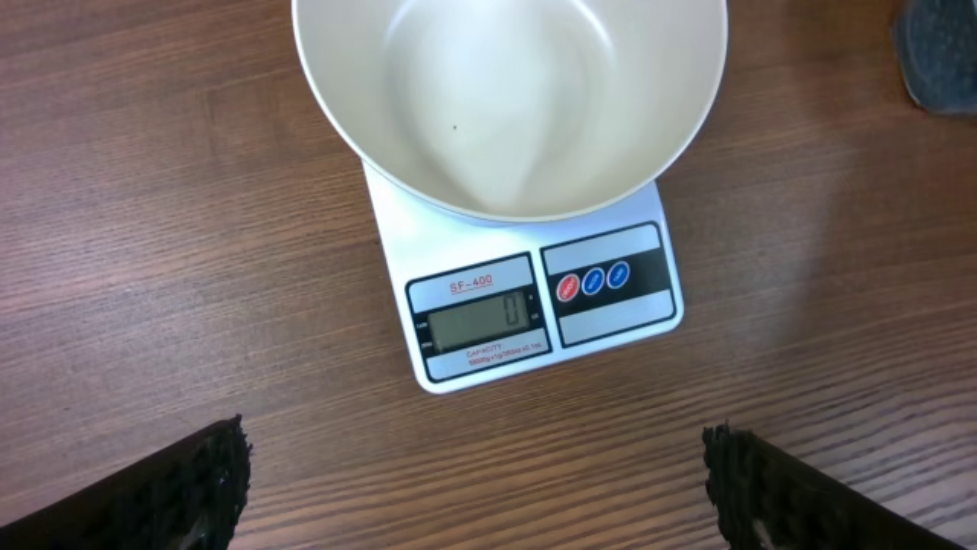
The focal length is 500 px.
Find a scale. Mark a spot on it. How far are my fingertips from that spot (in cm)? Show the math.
Where the fingertips would meet: at (484, 451), depth ≈ 9.5 cm
Scale: at (524, 295), depth ≈ 26.2 cm
Ahead = object depth − fingertip depth = 26.2 − 9.5 = 16.7 cm
Right of the fingertips ≈ 1.9 cm
Down from the fingertips ≈ -2.3 cm
Straight-line distance = √(ahead² + right² + down²) = √(16.7² + 1.9² + (-2.3)²) = 17.0 cm
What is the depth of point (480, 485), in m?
0.273
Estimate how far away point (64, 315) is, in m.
0.260
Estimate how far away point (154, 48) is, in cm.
27.4
